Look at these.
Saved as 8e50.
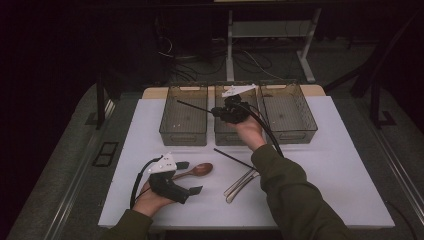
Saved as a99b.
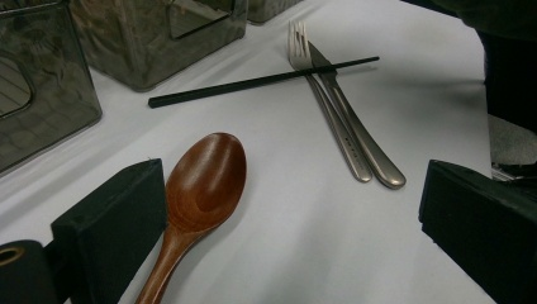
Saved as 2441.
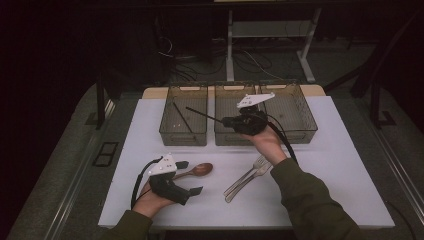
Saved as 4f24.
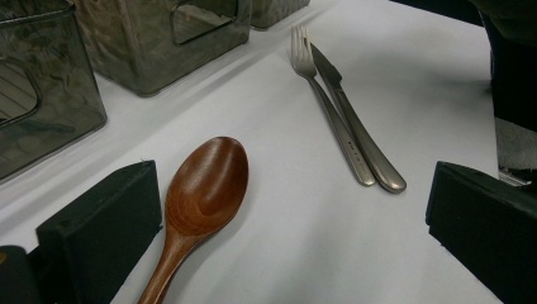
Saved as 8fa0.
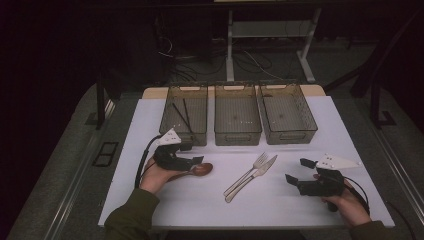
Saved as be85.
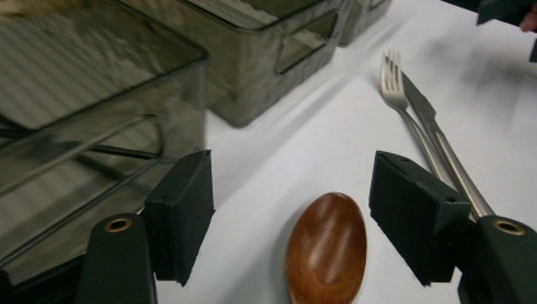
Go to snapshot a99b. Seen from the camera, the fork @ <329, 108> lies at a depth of 23.4 centimeters.
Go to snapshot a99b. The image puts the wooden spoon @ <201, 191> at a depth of 14.5 centimeters.
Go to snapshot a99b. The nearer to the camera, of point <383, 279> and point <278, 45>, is point <383, 279>.
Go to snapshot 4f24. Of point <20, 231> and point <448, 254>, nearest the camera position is point <20, 231>.
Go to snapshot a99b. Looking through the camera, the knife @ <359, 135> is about 21.5 centimeters away.
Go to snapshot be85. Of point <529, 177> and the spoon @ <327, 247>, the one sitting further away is point <529, 177>.
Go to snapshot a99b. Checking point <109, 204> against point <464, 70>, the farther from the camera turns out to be point <464, 70>.
